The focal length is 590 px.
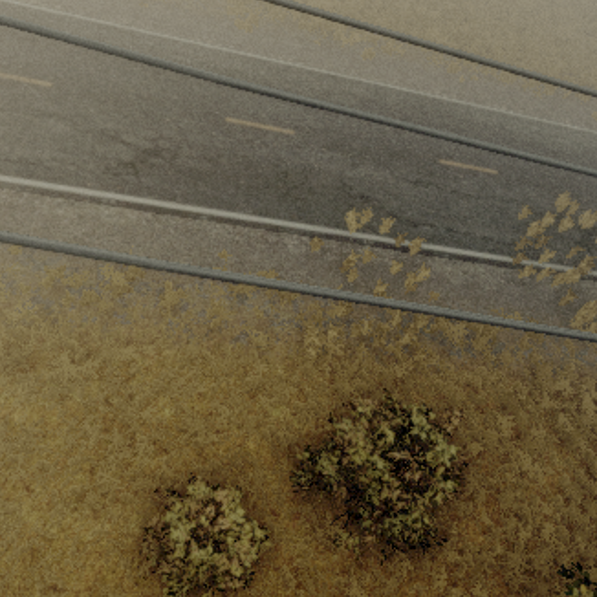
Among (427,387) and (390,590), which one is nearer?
(390,590)

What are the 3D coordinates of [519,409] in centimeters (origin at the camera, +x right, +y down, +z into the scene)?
(596, 287, 1595)

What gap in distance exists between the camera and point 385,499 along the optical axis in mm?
12293

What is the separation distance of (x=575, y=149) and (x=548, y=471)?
42.2 ft

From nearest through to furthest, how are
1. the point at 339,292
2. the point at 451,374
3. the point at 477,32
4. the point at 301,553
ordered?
1. the point at 339,292
2. the point at 301,553
3. the point at 451,374
4. the point at 477,32

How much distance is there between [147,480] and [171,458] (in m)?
0.64

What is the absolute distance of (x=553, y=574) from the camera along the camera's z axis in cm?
1419

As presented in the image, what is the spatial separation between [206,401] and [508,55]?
65.5 ft

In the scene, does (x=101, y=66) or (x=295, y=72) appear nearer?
(x=101, y=66)

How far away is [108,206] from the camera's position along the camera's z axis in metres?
16.1

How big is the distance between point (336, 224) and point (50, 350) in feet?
26.8

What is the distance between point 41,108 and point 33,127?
732 millimetres

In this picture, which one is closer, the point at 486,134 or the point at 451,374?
the point at 451,374

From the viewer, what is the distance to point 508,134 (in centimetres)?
2120

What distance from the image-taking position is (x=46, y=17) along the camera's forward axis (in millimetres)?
18827

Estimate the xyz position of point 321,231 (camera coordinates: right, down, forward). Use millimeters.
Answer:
(713, -2049, 17160)

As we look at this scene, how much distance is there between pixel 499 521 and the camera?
48.1 ft

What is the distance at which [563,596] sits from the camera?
13.6 metres

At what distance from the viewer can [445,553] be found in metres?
13.9

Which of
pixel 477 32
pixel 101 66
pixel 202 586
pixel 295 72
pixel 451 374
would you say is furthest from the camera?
pixel 477 32

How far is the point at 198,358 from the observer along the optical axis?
1458 cm

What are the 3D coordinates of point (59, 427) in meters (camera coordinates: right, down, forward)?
(-5.02, 2.60, 13.53)

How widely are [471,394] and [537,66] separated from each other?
54.1ft
